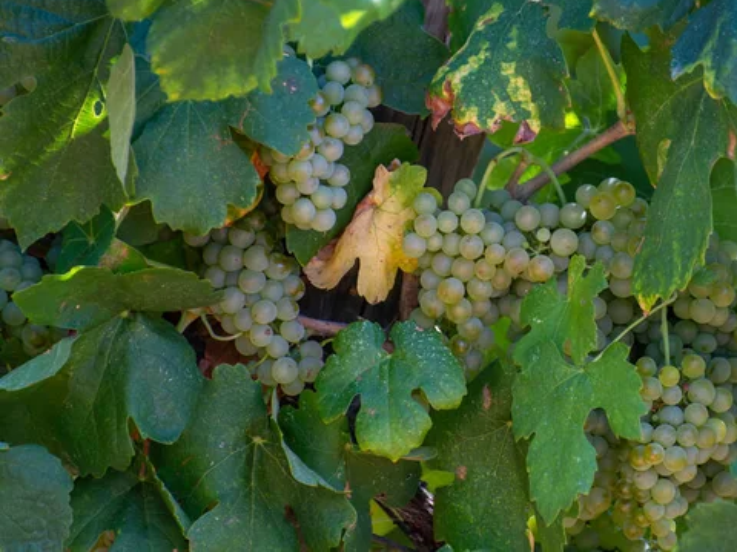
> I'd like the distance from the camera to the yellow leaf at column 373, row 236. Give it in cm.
109.4
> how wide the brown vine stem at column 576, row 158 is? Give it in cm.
0.7
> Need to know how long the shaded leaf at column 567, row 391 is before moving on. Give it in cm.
13.7
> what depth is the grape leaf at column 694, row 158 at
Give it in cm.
102.0
